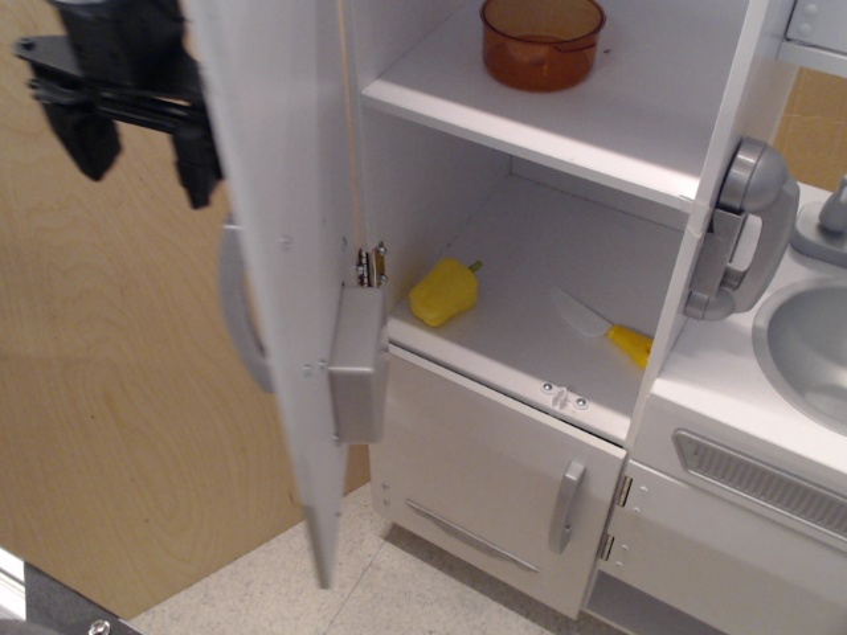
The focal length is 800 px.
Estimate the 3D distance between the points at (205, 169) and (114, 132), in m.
0.070
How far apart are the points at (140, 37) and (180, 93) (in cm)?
2.7
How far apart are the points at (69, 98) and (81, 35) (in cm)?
4.8
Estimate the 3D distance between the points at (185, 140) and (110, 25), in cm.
5.7
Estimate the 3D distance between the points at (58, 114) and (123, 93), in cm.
4.2
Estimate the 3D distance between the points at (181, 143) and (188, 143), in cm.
0.3
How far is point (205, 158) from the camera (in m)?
0.360
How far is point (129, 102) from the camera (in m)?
0.361
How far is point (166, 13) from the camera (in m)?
0.340
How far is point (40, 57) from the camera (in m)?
0.347
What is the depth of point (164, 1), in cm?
33.7
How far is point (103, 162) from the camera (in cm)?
39.9
